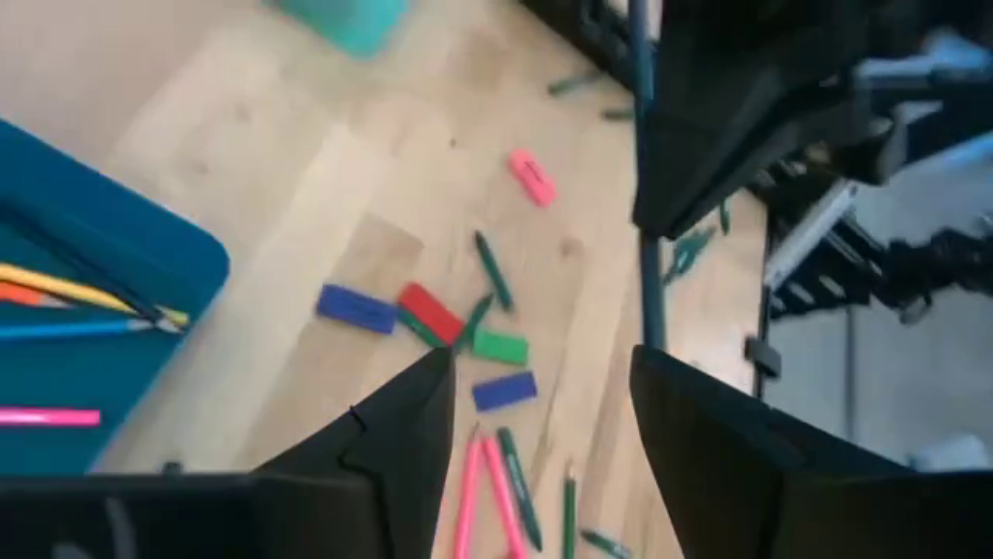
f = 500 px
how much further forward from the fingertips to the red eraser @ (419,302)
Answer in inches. 9.2 inches more.
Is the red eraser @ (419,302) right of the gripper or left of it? Left, no doubt.
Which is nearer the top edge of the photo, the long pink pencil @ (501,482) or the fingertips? The fingertips are nearer the top of the photo than the long pink pencil @ (501,482).
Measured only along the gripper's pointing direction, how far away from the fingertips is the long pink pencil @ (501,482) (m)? 0.186 meters forward.
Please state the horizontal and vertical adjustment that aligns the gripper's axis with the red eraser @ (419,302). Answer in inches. Move 2.7 inches left and 3.1 inches down.
